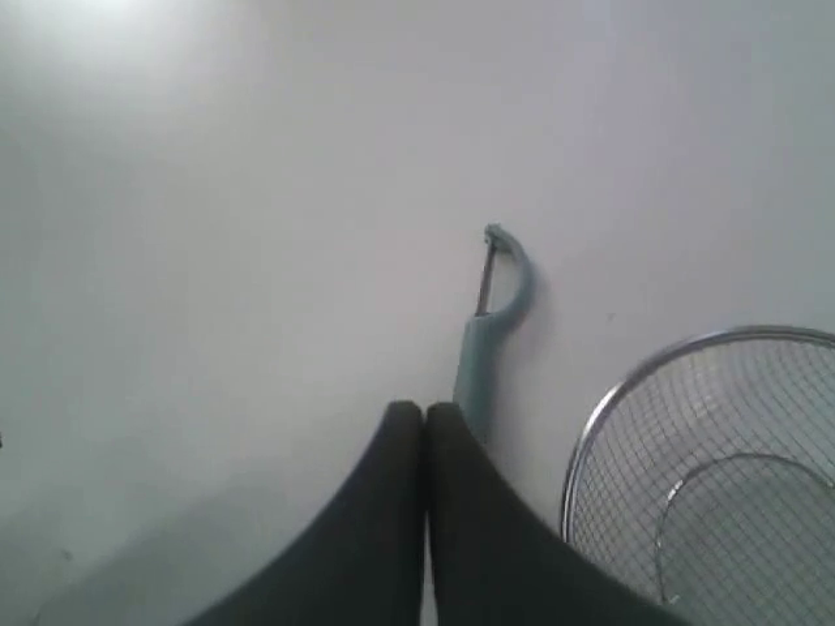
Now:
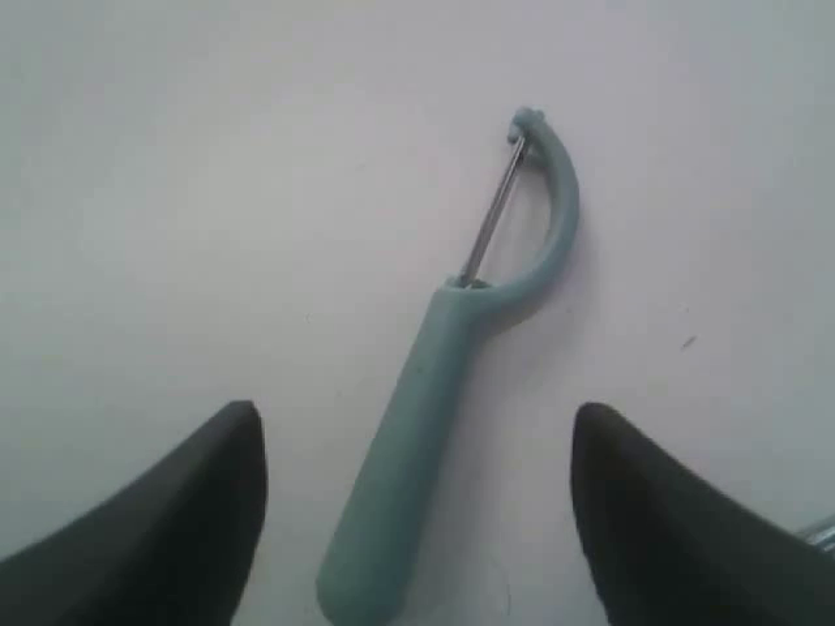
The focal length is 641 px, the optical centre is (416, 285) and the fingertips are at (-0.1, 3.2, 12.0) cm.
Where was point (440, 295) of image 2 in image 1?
[469, 323]
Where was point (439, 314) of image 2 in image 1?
[469, 332]
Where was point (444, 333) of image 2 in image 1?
[473, 339]
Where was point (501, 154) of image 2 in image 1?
[482, 249]
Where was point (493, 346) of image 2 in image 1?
[507, 340]
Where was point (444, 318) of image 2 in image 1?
[472, 333]
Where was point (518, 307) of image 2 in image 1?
[512, 320]
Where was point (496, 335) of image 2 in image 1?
[508, 335]
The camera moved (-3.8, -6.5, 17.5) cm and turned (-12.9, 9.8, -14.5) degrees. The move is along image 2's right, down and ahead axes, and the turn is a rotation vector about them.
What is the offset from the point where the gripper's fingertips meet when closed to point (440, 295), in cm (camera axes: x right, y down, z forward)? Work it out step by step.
Same point in image 1: (469, 323)
Lens distortion: small
Corrected for the turn = (469, 323) rotated by (12.9, -9.8, 14.5) degrees = (367, 177)
Disparity in y = 177 - 295 = -118 px
Pixels from centre = 177 - 285 = -108 px
Depth = (focal length * move down - pixels from centre * move ahead) / disparity = (641 * (-6.5) - (-108) * 17.5) / (-118) = (-4166.5 - (-1890)) / (-118) = -2276.5 / (-118) = 19.3 cm
Right of the camera = (x - centre x) * depth / focal length = (440 - 416) * 19.3 / 641 = 0.7 cm
Down from the camera = (y - centre y) * depth / focal length = (295 - 285) * 19.3 / 641 = 0.3 cm
From the fingertips = (right, down, depth) - fingertips = (0.7, 0.3, 19.3) - (-0.1, 3.2, 12.0) = (0.8, -2.9, 7.3) cm
If I closed now, would that point be between the fingertips? no
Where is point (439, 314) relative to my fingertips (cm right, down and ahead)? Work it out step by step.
Same point in image 1: (469, 332)
Lens distortion: small
Corrected for the turn = (469, 332) rotated by (12.9, -9.8, 14.5) degrees = (365, 186)
Disparity in y = 186 - 314 = -128 px
Pixels from centre = 186 - 285 = -99 px
Depth = (focal length * move down - pixels from centre * move ahead) / disparity = (641 * (-6.5) - (-99) * 17.5) / (-128) = (-4166.5 - (-1732.5)) / (-128) = -2434 / (-128) = 19.0 cm
Right of the camera = (x - centre x) * depth / focal length = (439 - 416) * 19.0 / 641 = 0.7 cm
Down from the camera = (y - centre y) * depth / focal length = (314 - 285) * 19.0 / 641 = 0.9 cm
From the fingertips = (right, down, depth) - fingertips = (0.7, 0.9, 19.0) - (-0.1, 3.2, 12.0) = (0.8, -2.3, 7.0) cm
If I closed now, would that point be between the fingertips? no
